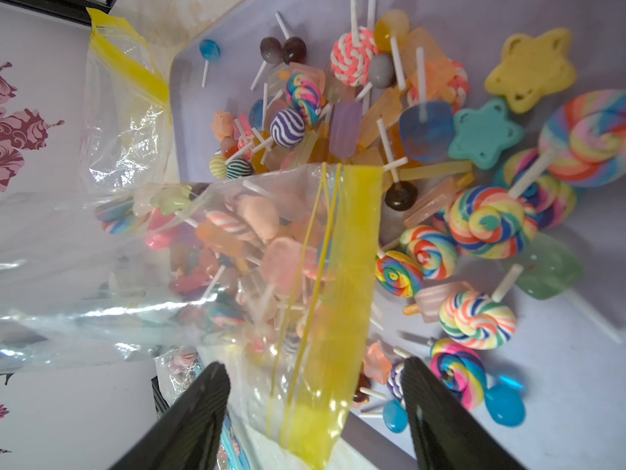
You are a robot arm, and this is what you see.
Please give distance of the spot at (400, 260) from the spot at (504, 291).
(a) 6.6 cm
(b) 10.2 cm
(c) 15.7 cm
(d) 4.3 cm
(d)
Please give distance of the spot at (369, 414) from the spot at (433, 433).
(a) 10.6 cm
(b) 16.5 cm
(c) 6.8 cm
(a)
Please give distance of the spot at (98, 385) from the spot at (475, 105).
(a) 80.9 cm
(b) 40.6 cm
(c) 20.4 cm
(a)
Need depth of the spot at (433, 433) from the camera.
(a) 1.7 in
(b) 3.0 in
(b)
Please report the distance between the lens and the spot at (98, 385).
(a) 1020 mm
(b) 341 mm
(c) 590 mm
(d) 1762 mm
(c)
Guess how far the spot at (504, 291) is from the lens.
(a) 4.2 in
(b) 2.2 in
(a)
